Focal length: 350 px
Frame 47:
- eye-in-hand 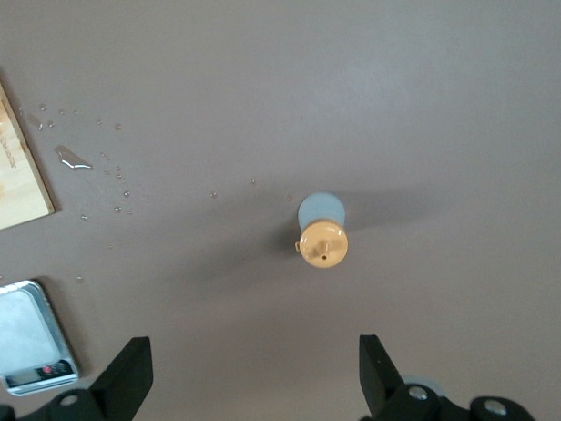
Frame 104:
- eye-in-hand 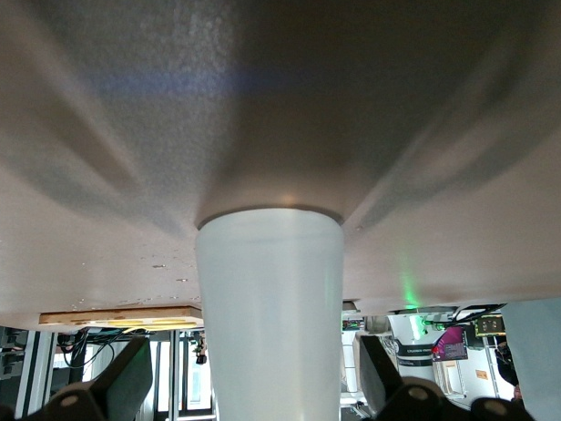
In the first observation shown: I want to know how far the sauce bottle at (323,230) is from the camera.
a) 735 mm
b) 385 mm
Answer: b)
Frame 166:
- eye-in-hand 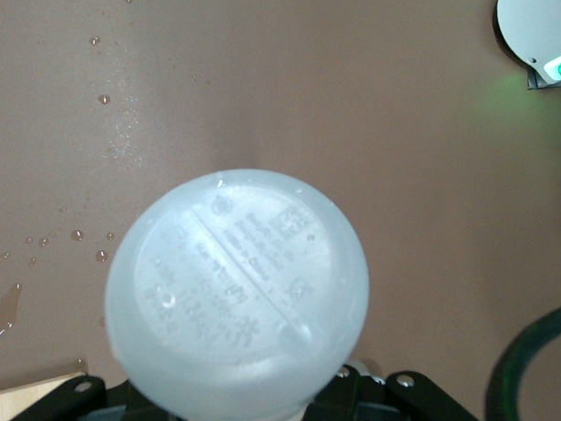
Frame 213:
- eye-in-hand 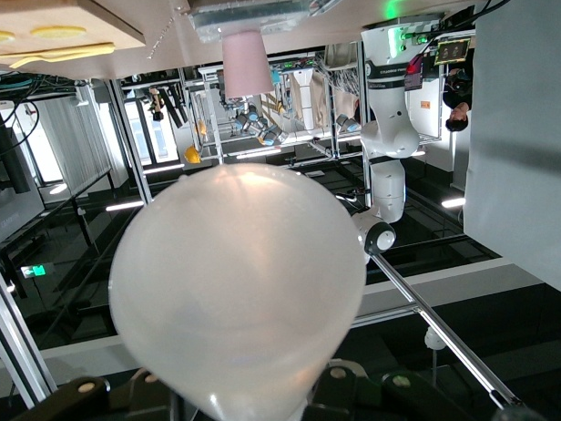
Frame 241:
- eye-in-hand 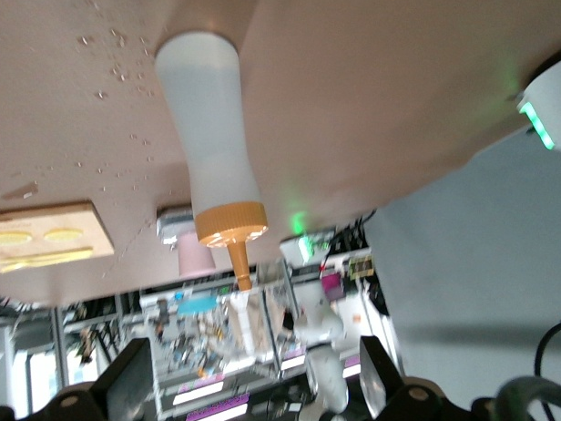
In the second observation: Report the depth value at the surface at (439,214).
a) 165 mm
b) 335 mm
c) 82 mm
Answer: a)
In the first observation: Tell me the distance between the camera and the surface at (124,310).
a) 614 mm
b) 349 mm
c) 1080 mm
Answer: a)
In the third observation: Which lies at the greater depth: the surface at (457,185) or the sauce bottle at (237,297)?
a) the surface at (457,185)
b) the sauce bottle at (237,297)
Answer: a)
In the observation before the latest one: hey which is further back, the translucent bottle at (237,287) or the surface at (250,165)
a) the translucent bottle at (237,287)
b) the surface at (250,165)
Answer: b)
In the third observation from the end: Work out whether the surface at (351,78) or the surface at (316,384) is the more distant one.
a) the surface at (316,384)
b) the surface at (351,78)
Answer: b)
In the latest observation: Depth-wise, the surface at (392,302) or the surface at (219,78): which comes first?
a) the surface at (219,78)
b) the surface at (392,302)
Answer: a)
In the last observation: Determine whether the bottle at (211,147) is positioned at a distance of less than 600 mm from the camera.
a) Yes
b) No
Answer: a)
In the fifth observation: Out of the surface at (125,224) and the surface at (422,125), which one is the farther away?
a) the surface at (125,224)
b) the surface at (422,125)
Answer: a)
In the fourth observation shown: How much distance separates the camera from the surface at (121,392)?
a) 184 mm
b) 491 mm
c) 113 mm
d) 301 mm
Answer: c)
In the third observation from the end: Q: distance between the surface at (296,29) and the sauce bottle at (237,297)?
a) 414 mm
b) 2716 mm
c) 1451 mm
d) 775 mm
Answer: a)
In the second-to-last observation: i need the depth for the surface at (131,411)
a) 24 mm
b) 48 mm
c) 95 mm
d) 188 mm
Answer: c)
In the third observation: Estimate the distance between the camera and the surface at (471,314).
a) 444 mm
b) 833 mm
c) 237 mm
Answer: a)
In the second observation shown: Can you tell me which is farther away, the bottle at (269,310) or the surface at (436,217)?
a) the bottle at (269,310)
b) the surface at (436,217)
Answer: b)
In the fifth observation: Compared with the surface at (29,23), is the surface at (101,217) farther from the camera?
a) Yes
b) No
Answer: a)
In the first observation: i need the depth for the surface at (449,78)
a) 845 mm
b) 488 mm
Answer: b)
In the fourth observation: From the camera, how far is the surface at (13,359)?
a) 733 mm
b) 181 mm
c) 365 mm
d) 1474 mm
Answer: a)
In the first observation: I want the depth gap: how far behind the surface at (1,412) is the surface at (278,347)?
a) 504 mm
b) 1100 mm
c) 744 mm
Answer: a)
